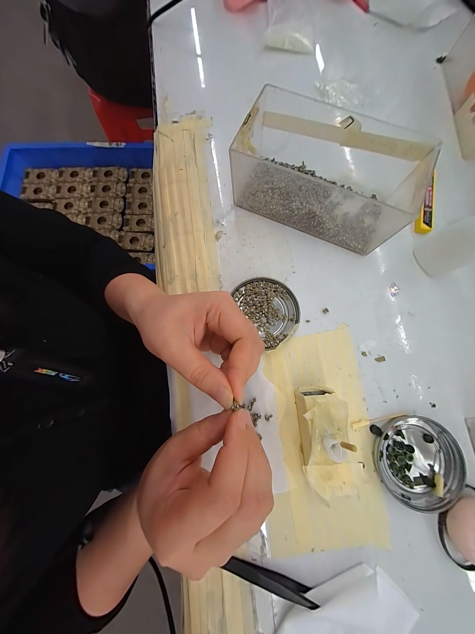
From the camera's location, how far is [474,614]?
0.176m

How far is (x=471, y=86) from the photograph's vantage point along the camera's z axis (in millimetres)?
261

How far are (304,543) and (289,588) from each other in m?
0.032

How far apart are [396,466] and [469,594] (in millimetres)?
111

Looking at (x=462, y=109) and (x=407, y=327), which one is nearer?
(x=407, y=327)

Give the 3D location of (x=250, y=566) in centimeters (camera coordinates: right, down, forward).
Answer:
(1.2, 22.1, 18.0)

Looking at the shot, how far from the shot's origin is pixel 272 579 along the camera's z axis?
0.177 m

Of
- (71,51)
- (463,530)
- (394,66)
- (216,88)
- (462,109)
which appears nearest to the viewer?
(463,530)

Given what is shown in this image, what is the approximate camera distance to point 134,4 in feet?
1.576

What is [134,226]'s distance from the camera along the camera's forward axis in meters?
0.556

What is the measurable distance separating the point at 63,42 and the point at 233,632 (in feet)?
3.806

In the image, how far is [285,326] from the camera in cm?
22.5

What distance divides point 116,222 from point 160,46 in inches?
14.17

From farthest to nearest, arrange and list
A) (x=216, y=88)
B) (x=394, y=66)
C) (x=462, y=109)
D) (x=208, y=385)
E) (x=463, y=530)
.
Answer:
(x=216, y=88) → (x=394, y=66) → (x=462, y=109) → (x=463, y=530) → (x=208, y=385)

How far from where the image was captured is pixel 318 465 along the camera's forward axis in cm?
17.0

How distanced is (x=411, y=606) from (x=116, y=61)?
1.185 metres

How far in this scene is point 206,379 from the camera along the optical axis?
5.35 inches

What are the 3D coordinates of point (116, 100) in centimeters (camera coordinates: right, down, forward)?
(-39.0, -70.0, 65.7)

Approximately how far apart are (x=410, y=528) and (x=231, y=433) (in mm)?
223

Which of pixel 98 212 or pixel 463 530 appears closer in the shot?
pixel 463 530

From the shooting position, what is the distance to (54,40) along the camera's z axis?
536mm

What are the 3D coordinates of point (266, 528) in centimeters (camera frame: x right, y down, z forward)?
(2.7, 19.7, 18.9)
